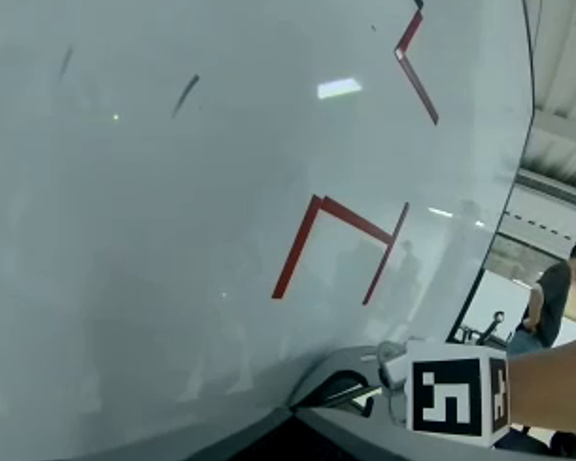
Which sits closer to the camera, the spot at column 157, row 369 or the spot at column 420, row 48, in this frame? Answer: The spot at column 157, row 369
How far would I have to move to get from the spot at column 254, row 112 to the spot at column 180, row 174 in a straight line in mm? Say it as you would aloud. Answer: Fifty-three millimetres
How far are the spot at column 157, row 369 and the spot at column 263, row 172 from each other in mm? Say it as you would aloud. Answer: One hundred thirty-six millimetres
What's the straight distance from the spot at column 282, row 21 over to the spot at column 195, row 233 in mm? Say it as you would aloud. Answer: One hundred twenty-seven millimetres
